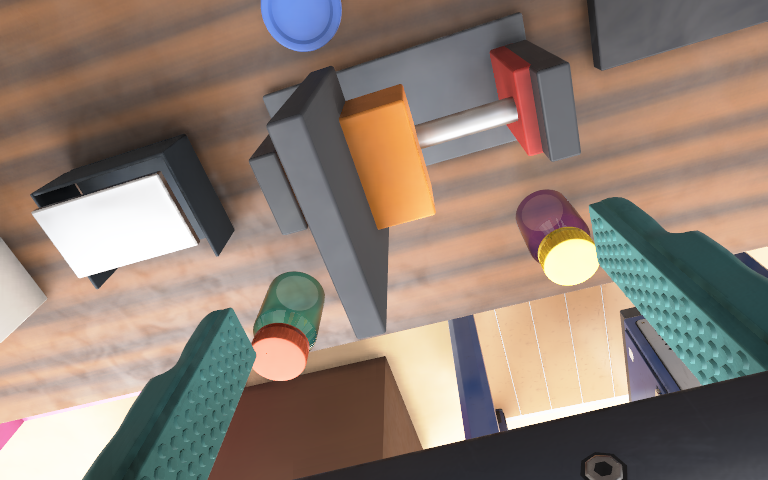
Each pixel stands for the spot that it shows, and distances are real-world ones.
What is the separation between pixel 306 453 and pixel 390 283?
3.128ft

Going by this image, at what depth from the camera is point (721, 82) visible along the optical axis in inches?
16.15

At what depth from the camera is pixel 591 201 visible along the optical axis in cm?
46.4

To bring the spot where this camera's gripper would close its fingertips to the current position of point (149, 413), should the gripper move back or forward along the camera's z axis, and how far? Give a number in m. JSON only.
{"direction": "back", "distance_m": 0.038}

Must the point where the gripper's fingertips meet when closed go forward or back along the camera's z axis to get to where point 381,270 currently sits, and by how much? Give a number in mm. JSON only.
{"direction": "forward", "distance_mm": 159}

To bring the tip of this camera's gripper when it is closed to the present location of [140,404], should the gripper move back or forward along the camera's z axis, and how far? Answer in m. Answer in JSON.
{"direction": "back", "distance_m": 0.033}

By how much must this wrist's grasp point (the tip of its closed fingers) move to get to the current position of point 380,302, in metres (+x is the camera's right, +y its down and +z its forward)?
(-0.010, 0.022, 0.131)

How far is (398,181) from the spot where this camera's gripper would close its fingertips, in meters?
0.175

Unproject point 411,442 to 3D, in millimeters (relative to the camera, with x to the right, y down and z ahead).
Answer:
(87, 643, 1568)

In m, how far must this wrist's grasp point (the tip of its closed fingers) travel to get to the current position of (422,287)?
0.366

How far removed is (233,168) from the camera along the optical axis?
0.456 metres

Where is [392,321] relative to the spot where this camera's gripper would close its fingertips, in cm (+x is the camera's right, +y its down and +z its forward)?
(0.1, 7.5, 38.5)

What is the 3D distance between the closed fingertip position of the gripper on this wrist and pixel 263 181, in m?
0.208

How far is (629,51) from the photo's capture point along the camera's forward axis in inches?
15.09

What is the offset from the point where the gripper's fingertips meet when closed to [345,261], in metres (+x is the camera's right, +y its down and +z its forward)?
(-0.028, -0.003, 0.104)

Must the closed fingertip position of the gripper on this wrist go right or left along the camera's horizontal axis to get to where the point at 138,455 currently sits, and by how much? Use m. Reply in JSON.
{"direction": "left", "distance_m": 0.059}

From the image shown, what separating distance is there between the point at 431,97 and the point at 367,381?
1.171m

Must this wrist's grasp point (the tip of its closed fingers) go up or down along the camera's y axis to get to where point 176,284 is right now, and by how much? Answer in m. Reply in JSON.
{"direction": "down", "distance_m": 0.033}

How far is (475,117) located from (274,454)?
123.2 centimetres

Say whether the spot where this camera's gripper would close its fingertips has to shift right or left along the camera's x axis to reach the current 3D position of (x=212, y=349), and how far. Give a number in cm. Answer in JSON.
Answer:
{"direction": "left", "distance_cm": 5.6}
